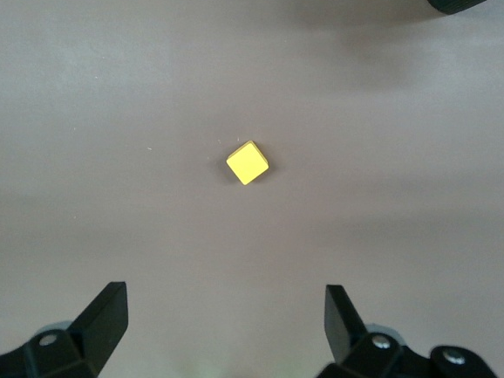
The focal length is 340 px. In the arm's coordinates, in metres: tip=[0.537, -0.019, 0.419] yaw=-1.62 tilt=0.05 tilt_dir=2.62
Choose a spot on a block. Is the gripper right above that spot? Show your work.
Block: pixel (246, 161)
Spot straight below the gripper: (247, 169)
Gap right in the picture ≈ -0.002 m
Gap up in the picture ≈ 0.013 m
Picture right, in the arm's axes = (cos(yaw), sin(yaw)) = (cos(-1.62), sin(-1.62)) = (-0.049, -0.999)
Picture up, in the arm's axes = (-sin(yaw), cos(yaw)) = (0.999, -0.049)
Move = gap right * picture right + gap up * picture up = -0.002 * (-0.049, -0.999) + 0.013 * (0.999, -0.049) = (0.013, 0.001) m
New position = tip + move = (0.537, -0.019) + (0.013, 0.001) = (0.550, -0.018) m
Length of the move = sqrt(0.013^2 + 0.001^2) = 0.013 m
Lined up (within 0.02 m)? 0.013 < 0.02, so yes
